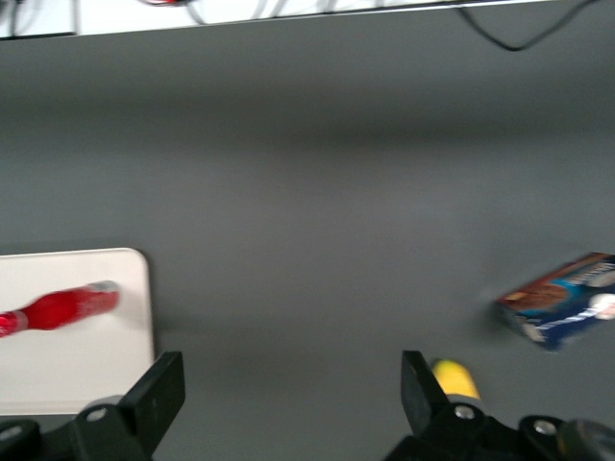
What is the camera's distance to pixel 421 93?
557mm

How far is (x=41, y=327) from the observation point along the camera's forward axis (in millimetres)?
465

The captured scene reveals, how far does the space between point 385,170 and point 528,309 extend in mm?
273

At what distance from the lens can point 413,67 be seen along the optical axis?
0.558 meters

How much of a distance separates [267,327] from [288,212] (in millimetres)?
181

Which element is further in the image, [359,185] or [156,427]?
[359,185]

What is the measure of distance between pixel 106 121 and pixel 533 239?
69.5 centimetres

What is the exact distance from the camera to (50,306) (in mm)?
472

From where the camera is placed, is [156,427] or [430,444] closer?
[430,444]

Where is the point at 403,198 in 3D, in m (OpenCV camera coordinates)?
(0.137, -0.049, 0.559)

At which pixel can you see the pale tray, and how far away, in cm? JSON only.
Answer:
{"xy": [86, 365], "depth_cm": 60.7}

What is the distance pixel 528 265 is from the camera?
0.543m

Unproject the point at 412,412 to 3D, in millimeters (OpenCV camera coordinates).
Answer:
(32, 58, 118)

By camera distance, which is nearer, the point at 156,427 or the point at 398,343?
the point at 156,427

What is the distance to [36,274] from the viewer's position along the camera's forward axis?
61.3 cm

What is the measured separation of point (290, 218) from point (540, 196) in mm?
372

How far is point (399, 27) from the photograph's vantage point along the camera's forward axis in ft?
1.837

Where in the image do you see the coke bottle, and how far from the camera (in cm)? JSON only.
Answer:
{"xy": [59, 309], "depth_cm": 47.9}

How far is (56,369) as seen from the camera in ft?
2.008
